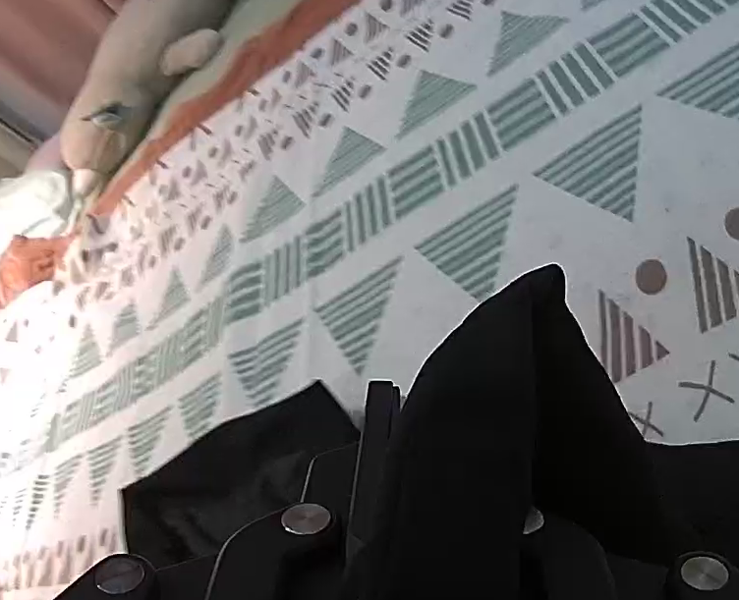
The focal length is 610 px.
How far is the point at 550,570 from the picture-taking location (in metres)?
0.074

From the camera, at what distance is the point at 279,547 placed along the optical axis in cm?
8.1

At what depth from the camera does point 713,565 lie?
7.1 cm

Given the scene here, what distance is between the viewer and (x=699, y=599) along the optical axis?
0.065 m

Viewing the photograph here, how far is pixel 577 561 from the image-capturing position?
75 millimetres

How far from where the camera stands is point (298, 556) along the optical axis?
8.0 cm
